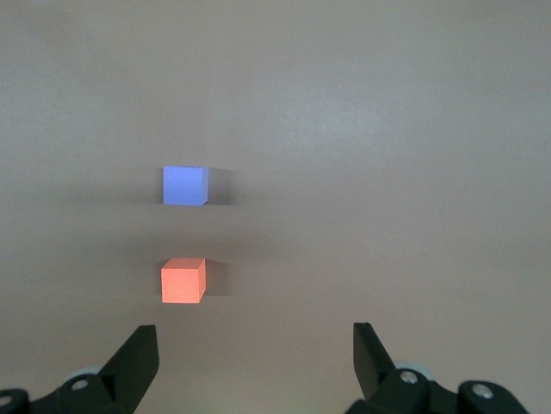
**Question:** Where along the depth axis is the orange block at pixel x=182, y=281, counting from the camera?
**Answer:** 55.3 centimetres

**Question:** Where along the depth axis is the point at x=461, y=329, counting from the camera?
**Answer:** 63.7 centimetres

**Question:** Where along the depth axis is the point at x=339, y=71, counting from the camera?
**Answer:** 55.3 centimetres

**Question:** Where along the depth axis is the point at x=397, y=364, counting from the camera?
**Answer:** 65.0 centimetres

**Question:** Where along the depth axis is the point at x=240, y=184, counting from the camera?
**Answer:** 58.4 centimetres

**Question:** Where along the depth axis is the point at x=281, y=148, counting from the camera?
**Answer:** 57.5 centimetres

